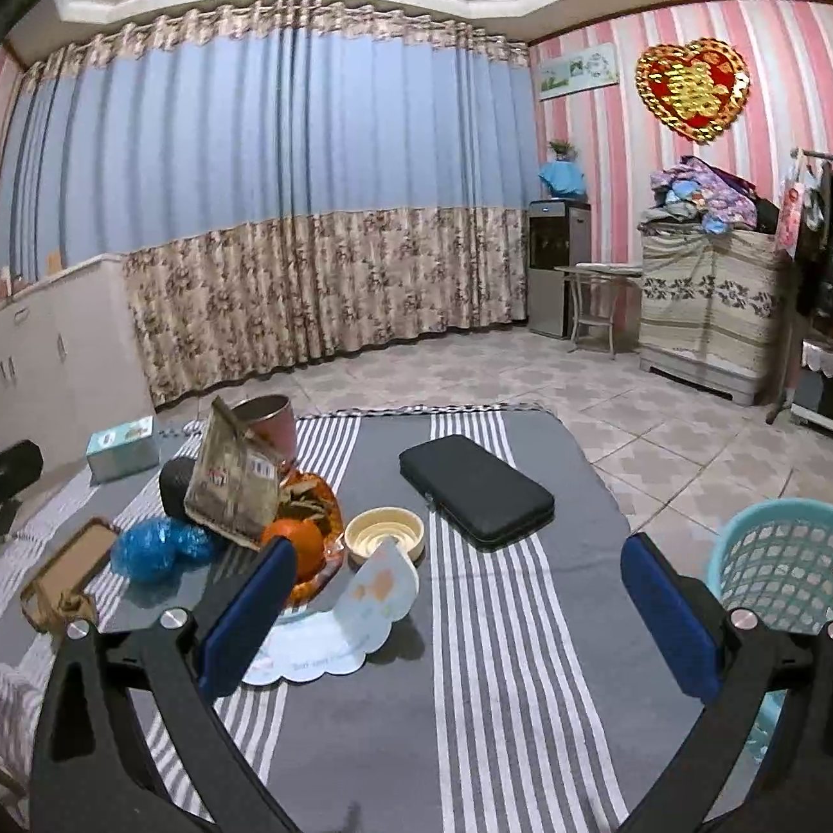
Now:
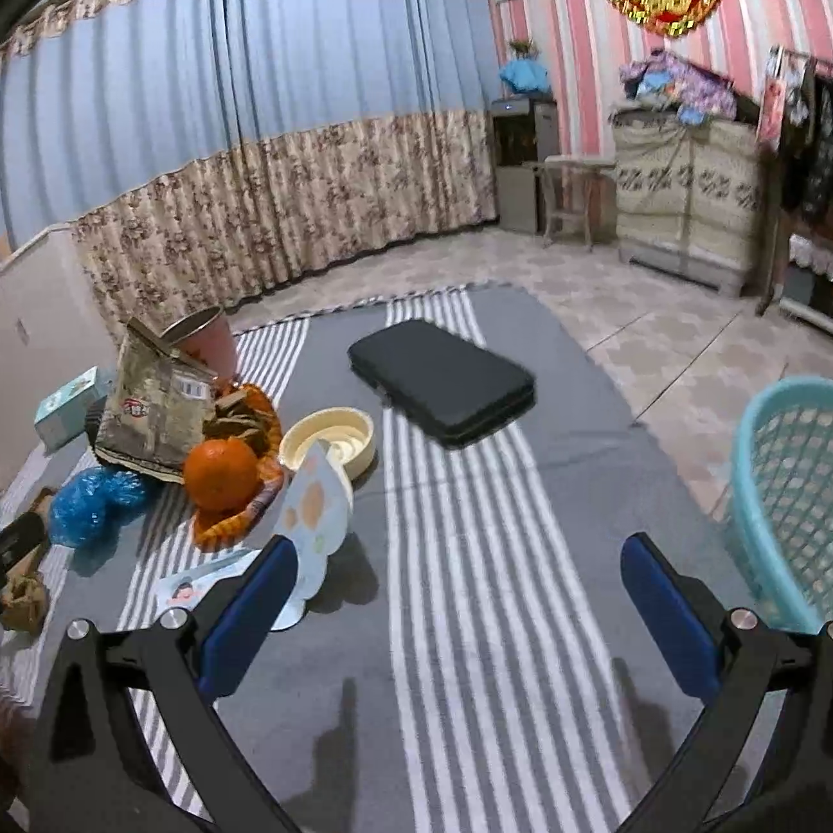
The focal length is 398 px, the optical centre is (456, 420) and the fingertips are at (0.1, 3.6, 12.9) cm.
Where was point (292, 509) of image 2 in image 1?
[361, 585]
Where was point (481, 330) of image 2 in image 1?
[512, 450]
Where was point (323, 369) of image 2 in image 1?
[374, 467]
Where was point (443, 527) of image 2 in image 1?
[476, 609]
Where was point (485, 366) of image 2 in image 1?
[515, 484]
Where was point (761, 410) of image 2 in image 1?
[737, 529]
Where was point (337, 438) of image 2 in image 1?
[393, 532]
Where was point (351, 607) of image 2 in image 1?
[402, 661]
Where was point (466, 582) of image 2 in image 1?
[492, 649]
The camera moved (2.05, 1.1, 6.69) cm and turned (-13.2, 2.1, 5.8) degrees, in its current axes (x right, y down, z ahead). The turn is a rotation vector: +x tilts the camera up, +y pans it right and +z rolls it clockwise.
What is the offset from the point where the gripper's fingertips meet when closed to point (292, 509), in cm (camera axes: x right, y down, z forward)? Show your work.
Match in image 1: (361, 585)
Lens distortion: too large to triangulate
Depth ≈ 18.2 cm
Right of the camera ≈ -8.2 cm
Down from the camera ≈ 4.5 cm
From the fingertips = (right, down, depth) − fingertips = (-8.2, 4.5, 18.2) − (0.1, 3.6, 12.9) = (-8.3, 0.9, 5.3) cm
Is that point where the fingertips would close? no
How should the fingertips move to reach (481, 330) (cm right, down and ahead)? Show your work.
Match in image 1: (512, 450)
Lens distortion: too large to triangulate
Depth ≈ 36.1 cm
Right of the camera = (x − centre x) × depth / focal length = (481 − 456) × 36.1 / 398 = 2.3 cm
Down from the camera = (y − centre y) × depth / focal length = (330 − 420) × 36.1 / 398 = -8.2 cm
From the fingertips = (right, down, depth) − fingertips = (2.3, -8.2, 36.1) − (0.1, 3.6, 12.9) = (2.2, -11.8, 23.2) cm
Is that point where the fingertips would close? no
